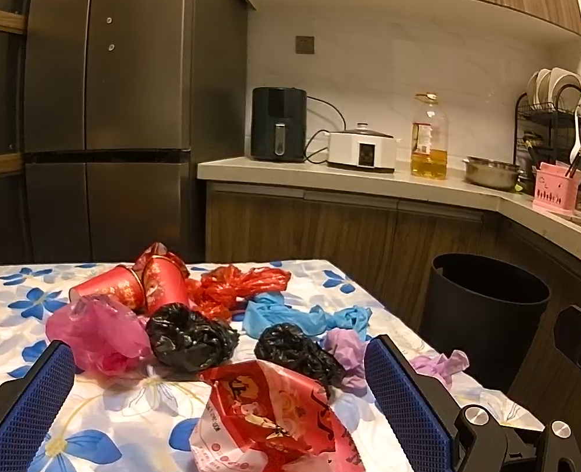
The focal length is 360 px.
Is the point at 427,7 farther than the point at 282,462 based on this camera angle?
Yes

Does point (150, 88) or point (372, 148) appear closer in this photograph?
point (150, 88)

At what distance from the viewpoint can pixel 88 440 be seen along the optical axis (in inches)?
8.58

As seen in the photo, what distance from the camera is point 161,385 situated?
31.1 cm

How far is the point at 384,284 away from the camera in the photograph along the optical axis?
3.686 feet

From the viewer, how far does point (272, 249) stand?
3.771 ft

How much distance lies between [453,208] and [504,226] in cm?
18.2

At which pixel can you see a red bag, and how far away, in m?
(241,285), 0.467 m

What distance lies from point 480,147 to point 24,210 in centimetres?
203.3

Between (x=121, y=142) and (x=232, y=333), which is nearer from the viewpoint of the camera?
(x=232, y=333)

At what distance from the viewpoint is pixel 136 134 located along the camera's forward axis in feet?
3.199

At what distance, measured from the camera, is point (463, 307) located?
46.2 centimetres

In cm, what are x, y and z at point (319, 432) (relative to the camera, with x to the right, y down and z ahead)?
(2.6, 13.9, 22.8)

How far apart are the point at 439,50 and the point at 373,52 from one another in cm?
32.3

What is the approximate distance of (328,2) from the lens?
1318 millimetres

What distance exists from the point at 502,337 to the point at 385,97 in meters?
1.308

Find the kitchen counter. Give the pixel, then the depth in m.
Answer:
[399,179], 1.039 m

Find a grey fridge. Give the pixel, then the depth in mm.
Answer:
(118, 77), 932 mm

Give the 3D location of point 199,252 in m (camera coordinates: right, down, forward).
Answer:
(-0.305, 0.055, 1.170)

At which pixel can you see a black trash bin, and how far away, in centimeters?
[487,305], 43.5 centimeters

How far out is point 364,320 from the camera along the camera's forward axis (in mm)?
453

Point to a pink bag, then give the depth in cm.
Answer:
(103, 334), 29.4 cm

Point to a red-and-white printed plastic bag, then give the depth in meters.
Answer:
[276,445], 0.202 meters
